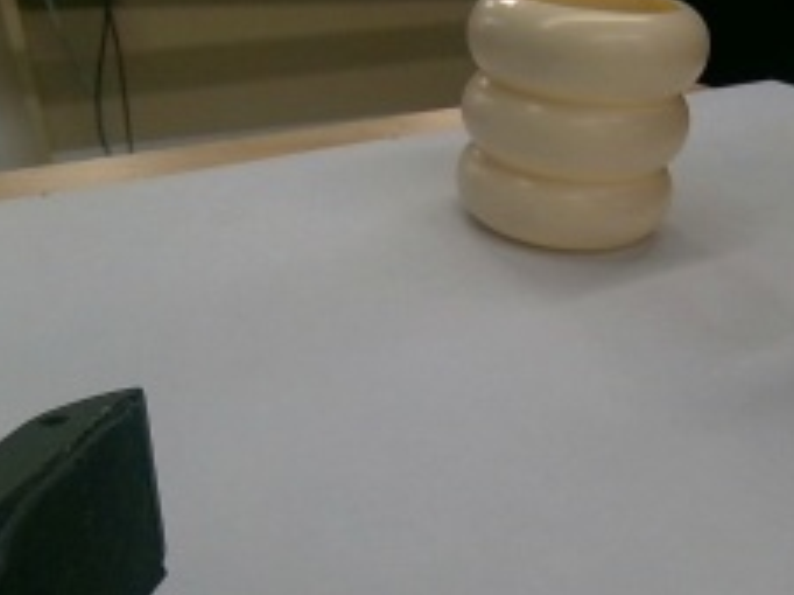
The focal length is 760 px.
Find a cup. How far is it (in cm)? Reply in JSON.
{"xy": [578, 117], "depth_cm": 30.8}
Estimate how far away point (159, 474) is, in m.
0.211
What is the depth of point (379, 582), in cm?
18.5
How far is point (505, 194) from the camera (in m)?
0.334
